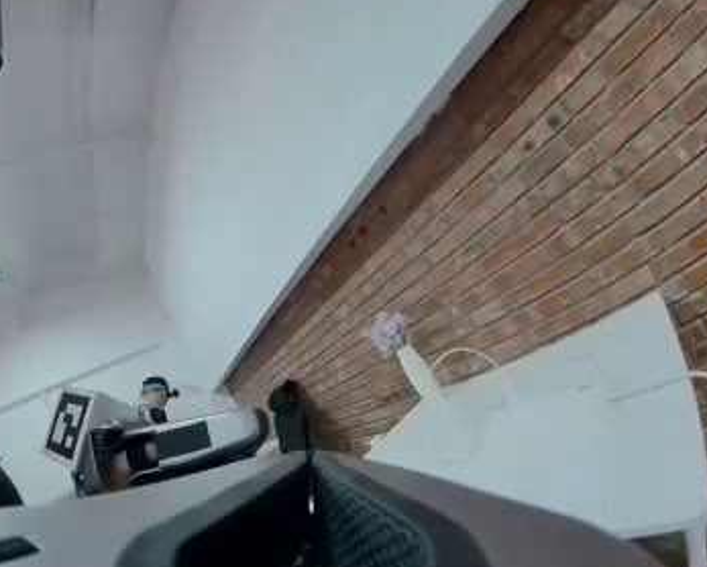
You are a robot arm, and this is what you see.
From where the picture was taken, the spot at pixel (155, 400) is about 1.92 metres away.
The spot at pixel (29, 264) and the spot at pixel (520, 158) sit about 3.63 metres from each other.
Depth-wise, of the spot at pixel (520, 158) and the spot at pixel (157, 156), the nearer is the spot at pixel (520, 158).
The scene depth at the spot at pixel (29, 264) is 1.94 metres.
Between the spot at pixel (102, 119) and the spot at pixel (545, 233), the one more in the foreground is the spot at pixel (545, 233).
The Euclidean distance from the spot at pixel (157, 156) to the spot at pixel (545, 233) measures 2.40 metres.
The segment joining the spot at pixel (155, 400) and the spot at pixel (477, 178) has a length of 2.44 metres.
Looking through the camera, the spot at pixel (477, 178) is about 0.81 metres away.
